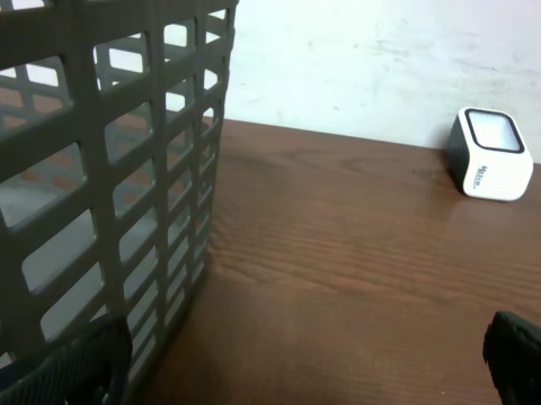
<question>Estimate depth: the point at (388, 155). Reply in plain English.</question>
<answer>The distance between the camera and the point at (388, 155) comes out to 55.6 cm.</answer>
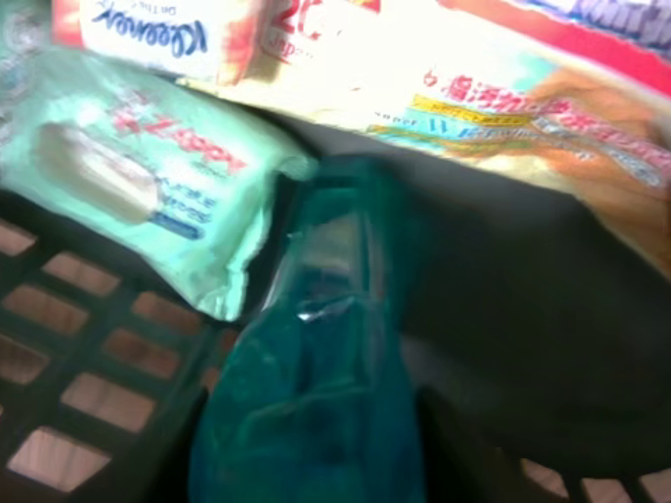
<question>Estimate depth: the point at (278, 220). Reply in plain English.</question>
<answer>The distance between the camera and the point at (278, 220) comes out to 17.7 cm.</answer>
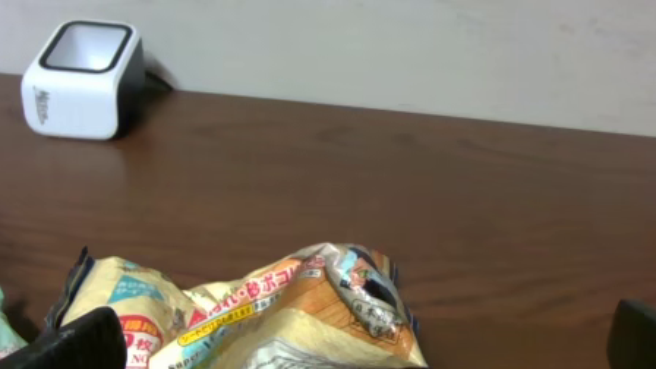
<question>Estimate depth: the point at (56, 236). Reply in plain English.</question>
<answer>The distance between the camera and the point at (56, 236) comes out to 36.4 cm.</answer>
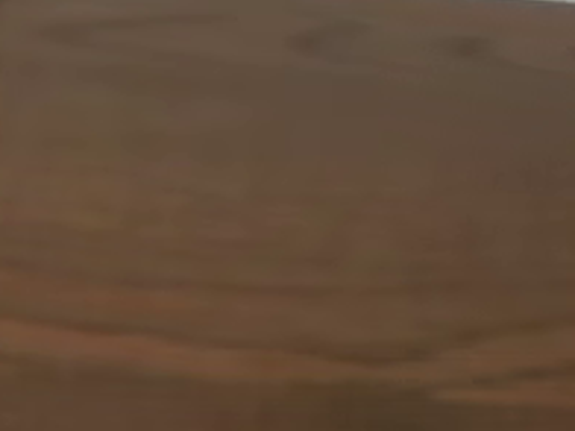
<question>Estimate depth: the point at (318, 16). Reply in plain English.</question>
<answer>The distance between the camera and the point at (318, 16) comes out to 56.2 cm.</answer>
